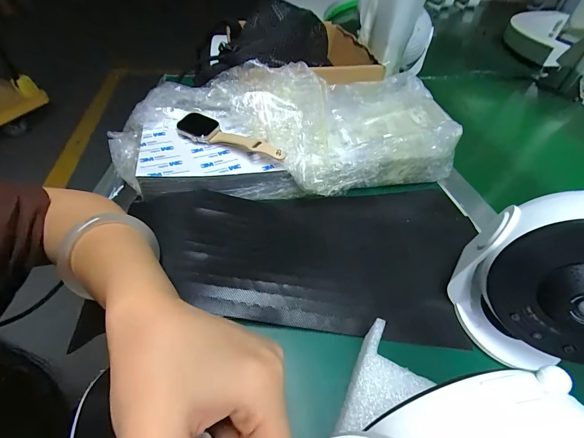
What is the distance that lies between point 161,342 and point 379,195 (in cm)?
28.7

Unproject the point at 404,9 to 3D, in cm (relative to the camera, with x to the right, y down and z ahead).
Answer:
(16.2, -30.3, 42.9)

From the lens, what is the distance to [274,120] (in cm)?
32.9

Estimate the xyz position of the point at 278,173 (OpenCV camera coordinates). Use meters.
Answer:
(-0.014, -0.047, 0.310)

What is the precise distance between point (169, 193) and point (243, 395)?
0.770 ft

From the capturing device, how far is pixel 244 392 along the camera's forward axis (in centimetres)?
10.9

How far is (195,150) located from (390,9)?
38.1 cm

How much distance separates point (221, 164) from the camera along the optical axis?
0.308 m

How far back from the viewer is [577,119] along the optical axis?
63.6 cm

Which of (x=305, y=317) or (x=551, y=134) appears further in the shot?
(x=551, y=134)

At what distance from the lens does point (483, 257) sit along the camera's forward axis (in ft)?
0.667

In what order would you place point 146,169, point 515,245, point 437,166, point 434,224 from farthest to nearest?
point 437,166, point 434,224, point 146,169, point 515,245

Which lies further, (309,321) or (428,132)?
(428,132)

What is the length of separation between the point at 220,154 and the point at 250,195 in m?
0.055

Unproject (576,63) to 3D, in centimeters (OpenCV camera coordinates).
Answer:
(57.5, -31.4, 60.0)

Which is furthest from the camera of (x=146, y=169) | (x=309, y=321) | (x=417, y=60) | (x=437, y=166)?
(x=417, y=60)

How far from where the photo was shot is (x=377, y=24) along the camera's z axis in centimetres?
48.9

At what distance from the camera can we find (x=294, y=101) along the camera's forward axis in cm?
33.3

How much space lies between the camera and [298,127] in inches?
12.03

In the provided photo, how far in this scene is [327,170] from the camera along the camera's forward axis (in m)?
0.298

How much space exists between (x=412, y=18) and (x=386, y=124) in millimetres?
220

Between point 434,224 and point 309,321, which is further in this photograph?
point 434,224

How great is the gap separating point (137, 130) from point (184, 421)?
312 mm
